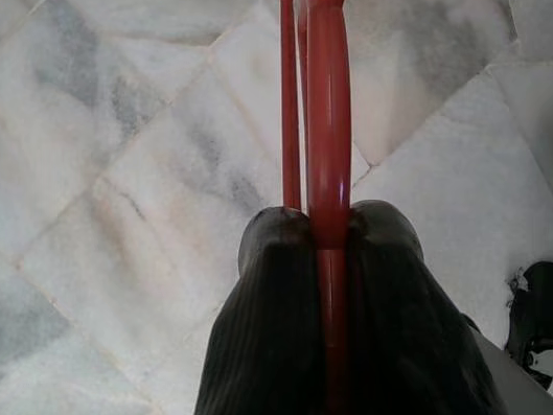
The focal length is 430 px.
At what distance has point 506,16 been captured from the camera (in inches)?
23.48

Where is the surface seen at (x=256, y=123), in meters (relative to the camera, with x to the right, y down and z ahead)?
(-0.029, -0.126, 0.635)

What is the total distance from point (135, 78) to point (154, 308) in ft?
1.163

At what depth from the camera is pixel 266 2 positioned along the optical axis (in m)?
0.633

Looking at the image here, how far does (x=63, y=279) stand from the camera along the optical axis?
671 millimetres

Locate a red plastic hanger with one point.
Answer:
(317, 107)

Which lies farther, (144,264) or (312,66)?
(144,264)

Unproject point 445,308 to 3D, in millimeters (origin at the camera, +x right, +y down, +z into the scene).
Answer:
(25, 15, 61)

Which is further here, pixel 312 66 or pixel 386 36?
pixel 386 36

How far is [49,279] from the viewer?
0.673m

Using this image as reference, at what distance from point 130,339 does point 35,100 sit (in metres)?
0.401

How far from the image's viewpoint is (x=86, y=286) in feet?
2.188

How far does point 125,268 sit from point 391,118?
0.461 m

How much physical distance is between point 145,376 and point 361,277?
67.8cm

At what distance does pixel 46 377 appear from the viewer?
2.245ft

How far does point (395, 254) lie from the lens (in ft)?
0.222

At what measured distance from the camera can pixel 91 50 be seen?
66.2 centimetres
